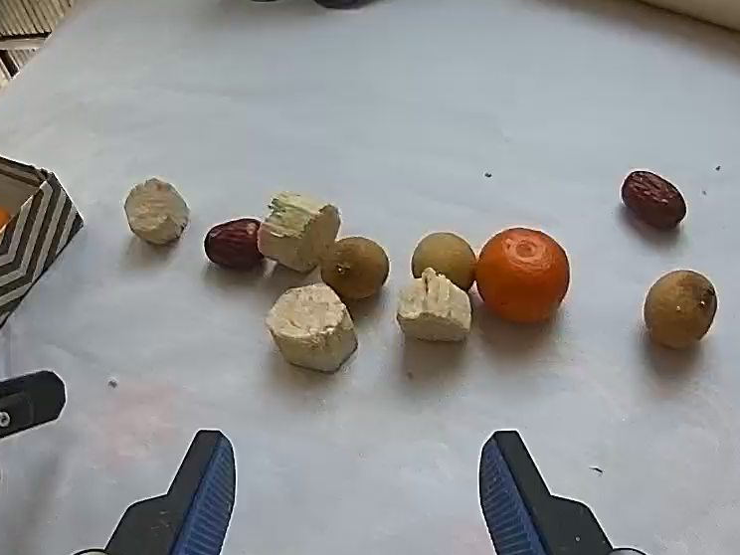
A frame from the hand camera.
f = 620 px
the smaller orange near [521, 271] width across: 3.3 cm.
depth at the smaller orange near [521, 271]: 20.2 cm.
